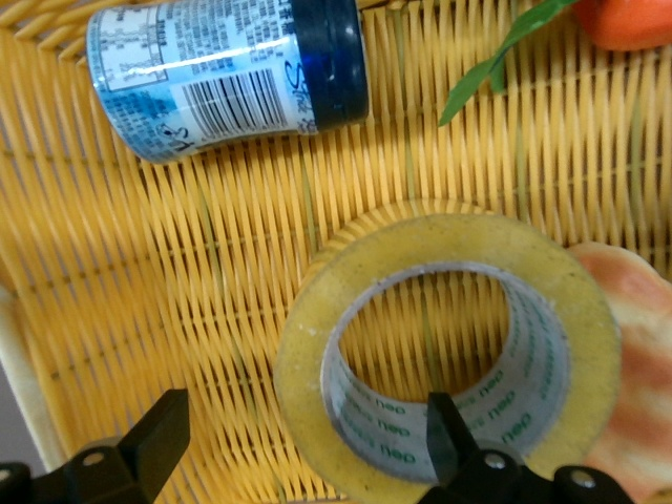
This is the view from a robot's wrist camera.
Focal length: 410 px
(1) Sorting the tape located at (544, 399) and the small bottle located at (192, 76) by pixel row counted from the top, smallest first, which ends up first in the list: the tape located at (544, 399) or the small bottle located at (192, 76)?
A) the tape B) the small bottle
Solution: B
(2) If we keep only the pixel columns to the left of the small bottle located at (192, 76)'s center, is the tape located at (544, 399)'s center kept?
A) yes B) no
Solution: B
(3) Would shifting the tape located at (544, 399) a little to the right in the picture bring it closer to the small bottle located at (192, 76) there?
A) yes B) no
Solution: B
